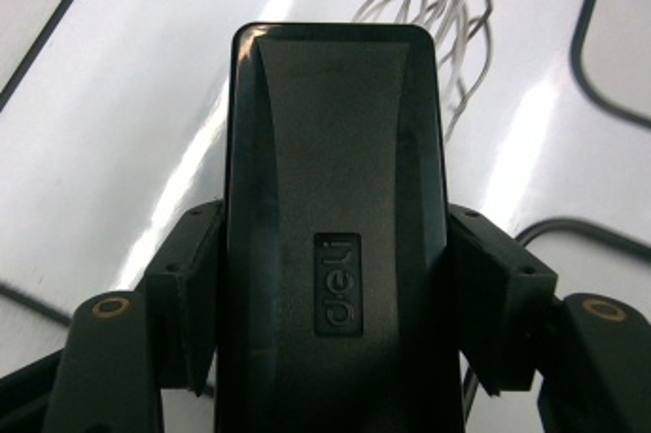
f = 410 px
### how big is the small embossed label located at x=339, y=277 lengthwise
Say it as you would aloud.
two centimetres

